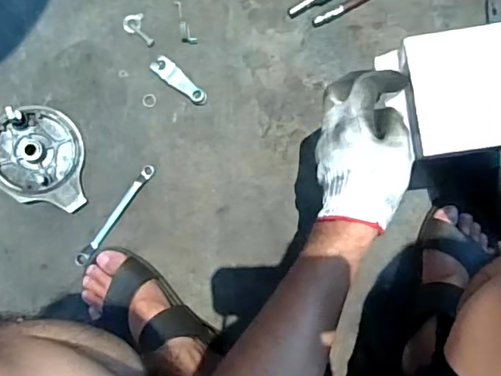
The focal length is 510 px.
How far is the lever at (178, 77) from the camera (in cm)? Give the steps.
Edge pixels: (156, 59), (203, 104)
Actual span across the line of sight ≈ 8.9 cm
Span in pixels = sqrt((203 - 156)^2 + (104 - 59)^2) = 65 px
Depth = focal length * actual span / span in pixels = 510 * 8.9 / 65 = 69.8 cm
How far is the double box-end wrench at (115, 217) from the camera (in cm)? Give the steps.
Edge pixels: (153, 166), (78, 265)
Actual span across the line of sight ≈ 16.9 cm
Span in pixels = sqrt((153 - 78)^2 + (265 - 166)^2) = 124 px
Depth = focal length * actual span / span in pixels = 510 * 16.9 / 124 = 69.5 cm
